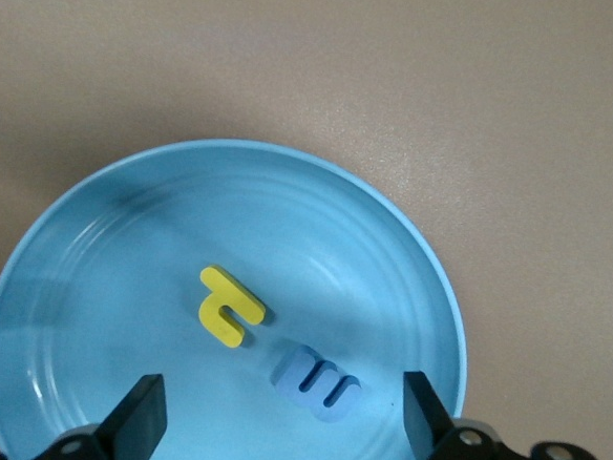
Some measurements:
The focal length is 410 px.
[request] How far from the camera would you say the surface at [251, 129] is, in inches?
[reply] I'd estimate 6.9 inches.
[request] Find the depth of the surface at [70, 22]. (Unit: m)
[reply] 0.165 metres or so.
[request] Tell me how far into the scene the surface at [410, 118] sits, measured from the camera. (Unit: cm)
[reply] Looks like 17.5 centimetres.
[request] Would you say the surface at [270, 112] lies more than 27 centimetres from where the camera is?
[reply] nope
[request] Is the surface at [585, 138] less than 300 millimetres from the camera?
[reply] yep
